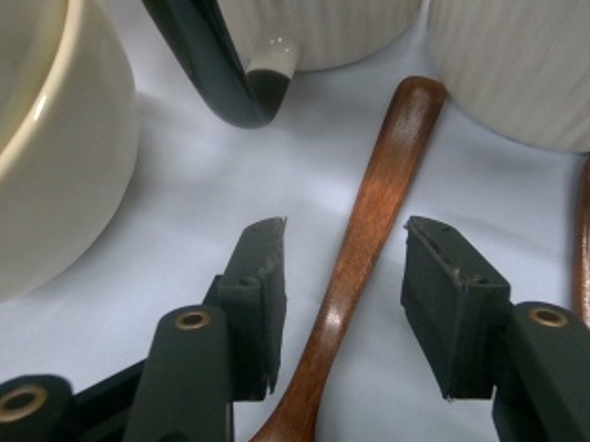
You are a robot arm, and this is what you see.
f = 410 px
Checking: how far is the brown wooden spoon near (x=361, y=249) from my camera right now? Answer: The brown wooden spoon near (x=361, y=249) sits about 121 millimeters away.
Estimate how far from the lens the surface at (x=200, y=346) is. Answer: About 62 millimeters from the camera.
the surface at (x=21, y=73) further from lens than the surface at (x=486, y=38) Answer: No.
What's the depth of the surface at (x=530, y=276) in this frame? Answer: Looks like 116 millimeters.
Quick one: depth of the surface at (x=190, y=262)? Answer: I'd say 130 millimeters.
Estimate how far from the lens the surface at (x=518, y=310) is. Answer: Close to 67 millimeters.
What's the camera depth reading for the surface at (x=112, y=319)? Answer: 128 millimeters or so.
